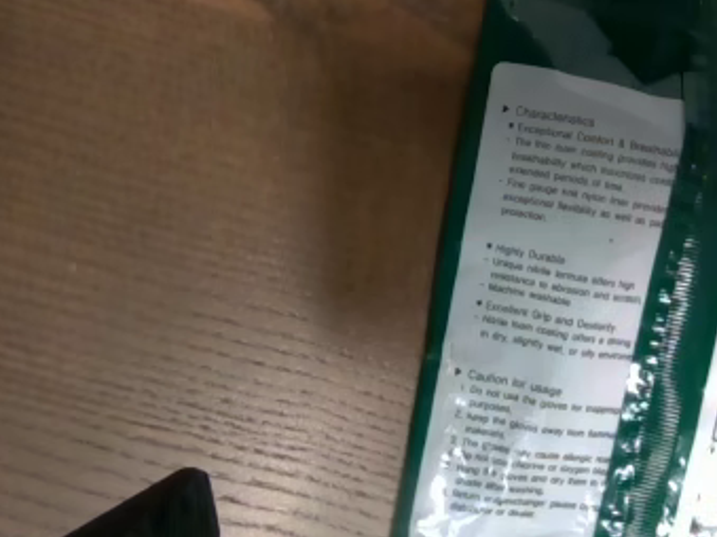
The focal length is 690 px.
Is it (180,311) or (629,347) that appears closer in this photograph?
(629,347)

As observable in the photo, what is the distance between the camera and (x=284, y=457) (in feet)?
0.632

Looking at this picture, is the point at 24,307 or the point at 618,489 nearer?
the point at 618,489

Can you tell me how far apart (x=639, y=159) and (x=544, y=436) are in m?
0.076

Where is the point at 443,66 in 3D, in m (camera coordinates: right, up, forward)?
(0.023, 0.054, 0.184)

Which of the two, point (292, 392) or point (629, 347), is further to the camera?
point (292, 392)

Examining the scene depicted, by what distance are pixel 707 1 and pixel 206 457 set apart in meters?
0.181

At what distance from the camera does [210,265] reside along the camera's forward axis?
0.629ft

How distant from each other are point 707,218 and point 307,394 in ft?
0.379

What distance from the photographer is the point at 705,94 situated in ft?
0.543

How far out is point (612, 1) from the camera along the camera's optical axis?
17.1 cm

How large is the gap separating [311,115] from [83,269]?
2.82 inches

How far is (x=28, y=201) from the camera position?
7.67 inches

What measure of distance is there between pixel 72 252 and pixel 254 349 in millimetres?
53

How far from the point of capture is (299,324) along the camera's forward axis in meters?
0.190

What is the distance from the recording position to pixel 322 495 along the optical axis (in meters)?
0.192

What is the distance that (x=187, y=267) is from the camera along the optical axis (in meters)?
0.192

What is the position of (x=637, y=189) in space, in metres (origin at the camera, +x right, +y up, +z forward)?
(0.071, 0.020, 0.166)

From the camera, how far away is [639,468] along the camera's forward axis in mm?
172

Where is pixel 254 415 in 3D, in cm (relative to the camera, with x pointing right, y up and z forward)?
(-2.7, -4.0, 19.3)

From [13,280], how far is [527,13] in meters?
0.150
